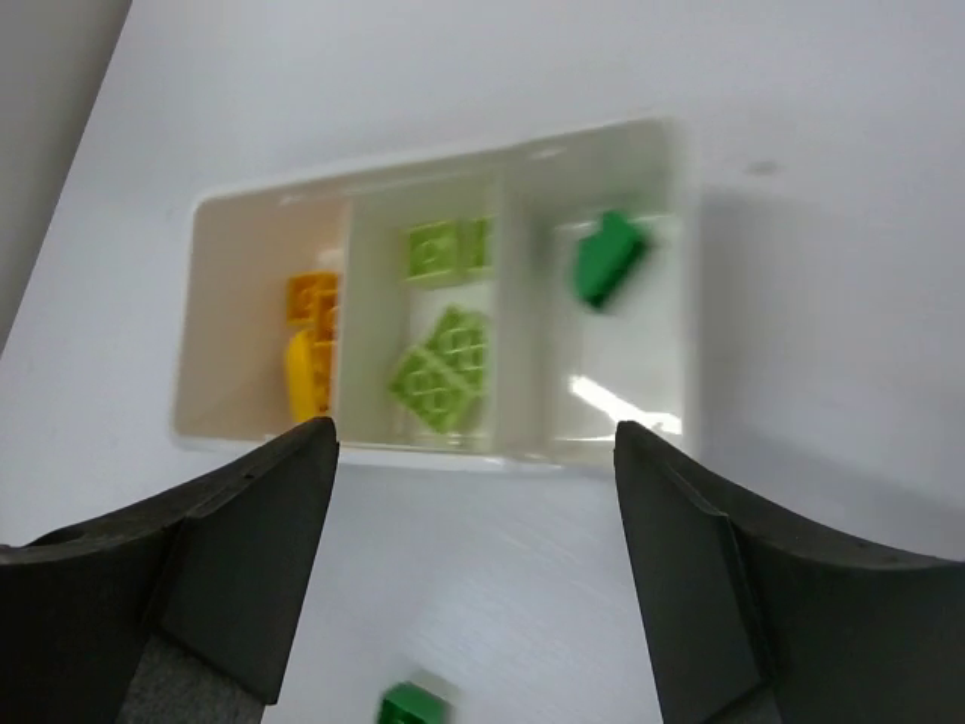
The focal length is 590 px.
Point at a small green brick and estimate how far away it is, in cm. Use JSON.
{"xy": [407, 702], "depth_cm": 32.2}
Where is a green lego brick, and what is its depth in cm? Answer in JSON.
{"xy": [608, 255], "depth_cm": 29.2}
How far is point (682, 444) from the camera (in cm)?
28.7
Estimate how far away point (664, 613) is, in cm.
10.5
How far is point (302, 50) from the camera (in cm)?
44.2
